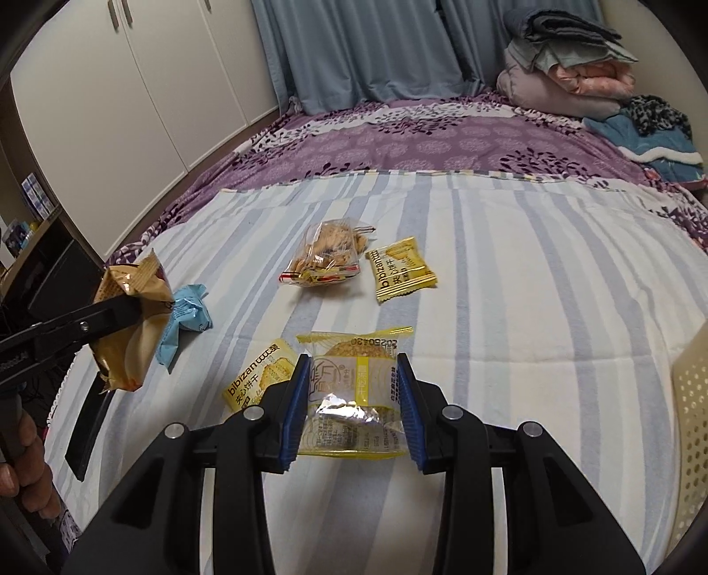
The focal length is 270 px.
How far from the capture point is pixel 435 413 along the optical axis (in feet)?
0.26

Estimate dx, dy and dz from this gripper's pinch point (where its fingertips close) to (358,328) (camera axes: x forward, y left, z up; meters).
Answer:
(0.095, -0.003, 0.006)

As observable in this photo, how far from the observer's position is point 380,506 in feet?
0.42

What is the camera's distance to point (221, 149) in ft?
3.00

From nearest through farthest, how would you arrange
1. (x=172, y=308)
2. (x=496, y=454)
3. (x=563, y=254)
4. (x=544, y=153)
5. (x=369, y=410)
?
(x=496, y=454), (x=369, y=410), (x=172, y=308), (x=563, y=254), (x=544, y=153)

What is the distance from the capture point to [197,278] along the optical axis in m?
0.35

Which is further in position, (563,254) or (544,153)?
(544,153)

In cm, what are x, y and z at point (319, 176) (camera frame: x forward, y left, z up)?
(60.7, 8.2, 27.5)

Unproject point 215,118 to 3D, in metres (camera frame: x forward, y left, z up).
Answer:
(0.834, 0.560, 0.703)

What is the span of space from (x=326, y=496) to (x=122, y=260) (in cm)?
74.3

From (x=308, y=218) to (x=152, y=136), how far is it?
2.410ft

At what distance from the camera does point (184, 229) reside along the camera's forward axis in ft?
1.70

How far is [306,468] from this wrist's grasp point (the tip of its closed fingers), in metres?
0.09

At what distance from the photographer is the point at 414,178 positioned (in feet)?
1.74

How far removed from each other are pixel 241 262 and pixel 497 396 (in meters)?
0.33

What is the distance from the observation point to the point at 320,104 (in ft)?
3.81

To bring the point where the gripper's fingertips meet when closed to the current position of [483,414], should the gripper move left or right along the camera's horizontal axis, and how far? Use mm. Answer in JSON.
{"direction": "right", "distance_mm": 84}

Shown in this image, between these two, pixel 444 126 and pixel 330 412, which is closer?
pixel 330 412

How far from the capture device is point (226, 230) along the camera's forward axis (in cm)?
43.3

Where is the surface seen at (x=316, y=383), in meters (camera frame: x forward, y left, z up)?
(0.105, 0.015, -0.037)

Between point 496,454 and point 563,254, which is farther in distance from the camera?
point 563,254

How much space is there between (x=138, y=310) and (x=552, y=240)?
368 mm

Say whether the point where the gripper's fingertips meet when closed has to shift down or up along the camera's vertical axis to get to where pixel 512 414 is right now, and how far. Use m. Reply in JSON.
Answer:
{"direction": "down", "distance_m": 0.044}

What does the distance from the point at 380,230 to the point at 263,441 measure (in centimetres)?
27.9

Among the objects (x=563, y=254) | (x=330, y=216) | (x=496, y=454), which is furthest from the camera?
(x=330, y=216)

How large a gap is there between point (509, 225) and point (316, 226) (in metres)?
0.22

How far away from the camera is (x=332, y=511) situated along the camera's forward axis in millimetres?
131
